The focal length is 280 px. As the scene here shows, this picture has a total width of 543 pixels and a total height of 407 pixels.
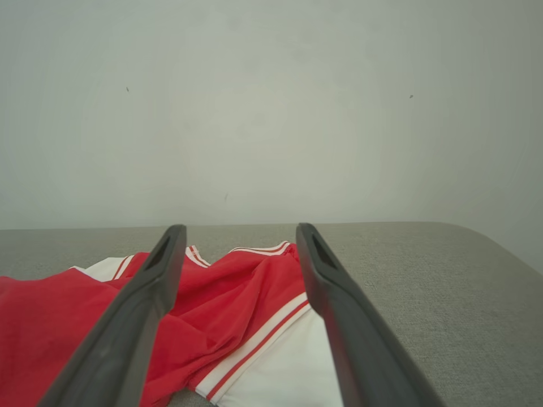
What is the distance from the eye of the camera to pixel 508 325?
0.26 m

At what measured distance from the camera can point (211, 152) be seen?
0.56 metres

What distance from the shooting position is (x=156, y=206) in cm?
61.1

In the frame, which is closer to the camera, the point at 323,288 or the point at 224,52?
the point at 323,288

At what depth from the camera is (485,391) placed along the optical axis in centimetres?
20.5

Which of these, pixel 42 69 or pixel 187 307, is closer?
pixel 187 307

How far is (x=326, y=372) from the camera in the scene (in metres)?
0.22

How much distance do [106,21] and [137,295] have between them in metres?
0.59

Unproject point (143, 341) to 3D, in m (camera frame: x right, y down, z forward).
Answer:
(-0.033, 0.035, 0.068)

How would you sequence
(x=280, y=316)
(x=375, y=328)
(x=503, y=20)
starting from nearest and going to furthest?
(x=375, y=328)
(x=280, y=316)
(x=503, y=20)

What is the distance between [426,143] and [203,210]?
1.510 feet

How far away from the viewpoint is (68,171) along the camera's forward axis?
591 millimetres

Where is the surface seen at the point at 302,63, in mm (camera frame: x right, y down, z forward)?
(54, -246, 491)

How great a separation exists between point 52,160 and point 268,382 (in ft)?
2.16

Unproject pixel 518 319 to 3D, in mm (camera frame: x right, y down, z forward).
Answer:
(231, 108, 267)

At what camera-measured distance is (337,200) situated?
0.58m

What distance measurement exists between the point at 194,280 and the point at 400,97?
463 millimetres

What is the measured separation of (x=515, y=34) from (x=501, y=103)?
10.7 centimetres

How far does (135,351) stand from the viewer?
6.4 centimetres

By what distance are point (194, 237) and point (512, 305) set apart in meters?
0.39

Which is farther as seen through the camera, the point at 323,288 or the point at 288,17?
the point at 288,17

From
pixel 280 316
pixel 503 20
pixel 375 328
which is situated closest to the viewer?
pixel 375 328

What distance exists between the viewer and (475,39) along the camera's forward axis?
18.21 inches
